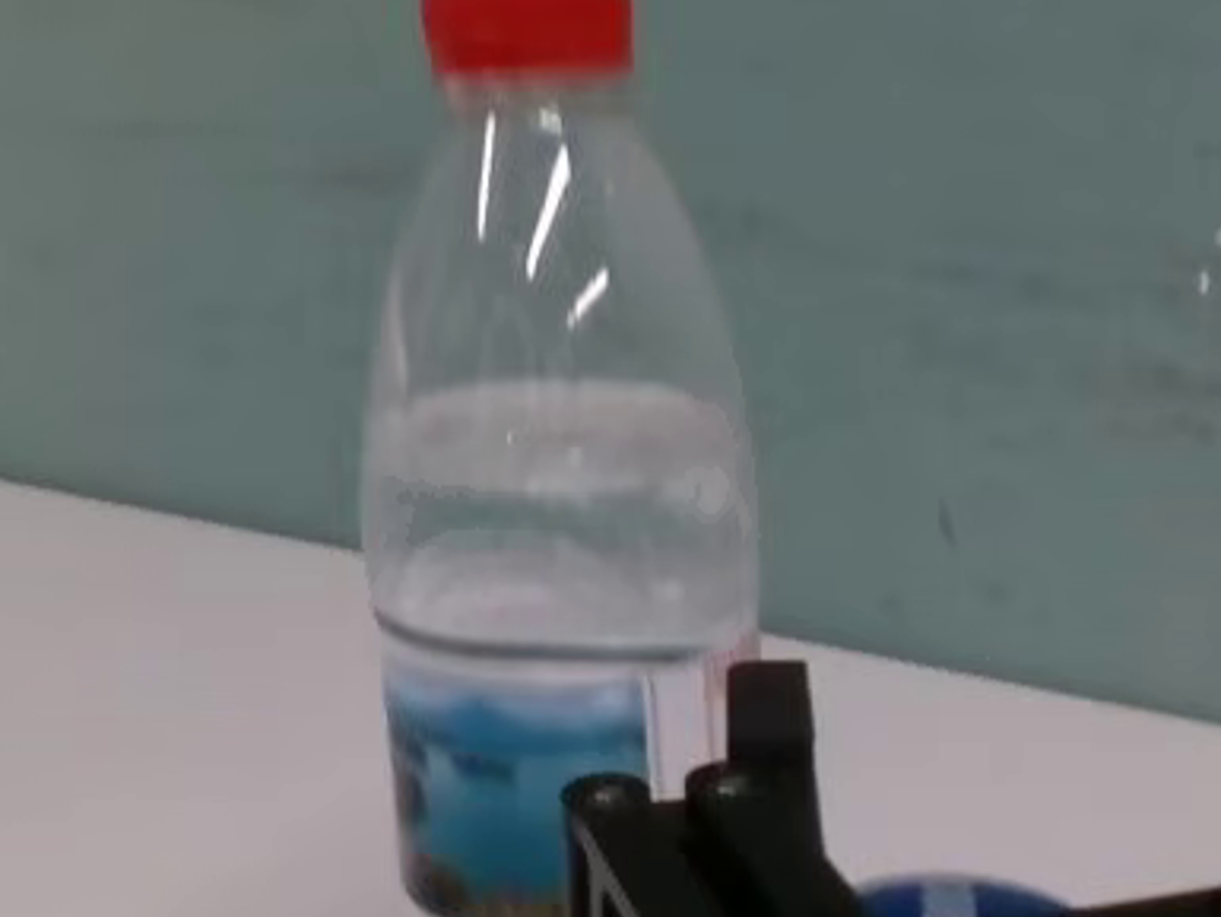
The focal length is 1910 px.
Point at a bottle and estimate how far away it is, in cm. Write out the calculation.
Pixel: (556, 585)
Opposite edges: (363, 550), (756, 550)
Span in the image = 756 - 363 = 393 px
Real span ~ 6.1 cm
Distance = focal length * real span / span in the image = 1910 * 6.1 / 393 = 29.6 cm
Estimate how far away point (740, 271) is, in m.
0.616
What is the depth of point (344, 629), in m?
0.657
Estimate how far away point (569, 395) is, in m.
0.281
